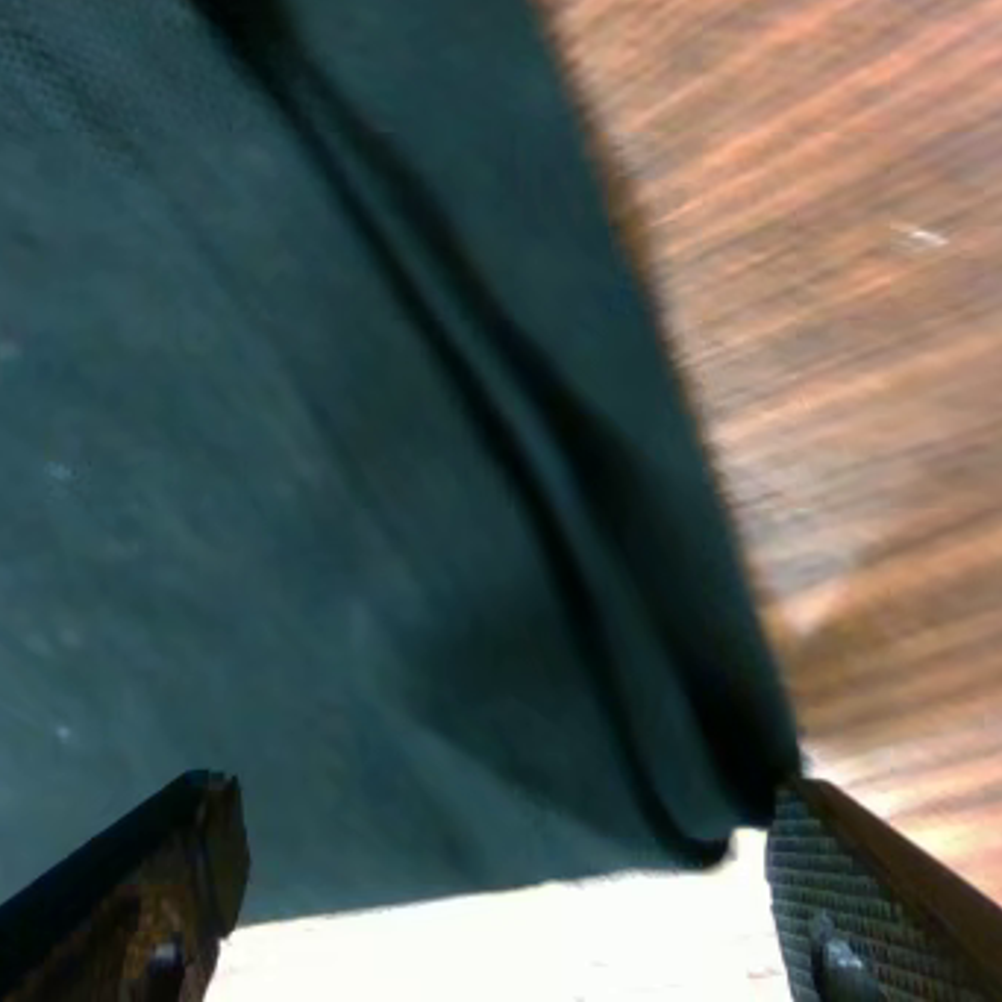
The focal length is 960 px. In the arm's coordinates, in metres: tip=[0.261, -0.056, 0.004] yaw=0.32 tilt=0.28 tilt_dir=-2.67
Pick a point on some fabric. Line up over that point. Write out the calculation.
Fabric: at (139, 459)
Where the gripper would land: (541, 718)
Error right in the image: about -0.047 m
Error up in the image: about 0.025 m
Image right, in the arm's axes = (cos(yaw), sin(yaw)) = (cos(0.32), sin(0.32)) = (0.949, 0.315)
Image up, in the arm's axes = (-sin(yaw), cos(yaw)) = (-0.315, 0.949)
Move = error right * image right + error up * image up = -0.047 * (0.949, 0.315) + 0.025 * (-0.315, 0.949) = (-0.052, 0.009) m
Target = tip + move = (0.261, -0.056) + (-0.052, 0.009) = (0.209, -0.047) m
Distance to move = sqrt((-0.052)^2 + 0.009^2) = 0.053 m
Already lined up (within 0.02 m)? 0.053 >= 0.02, so no
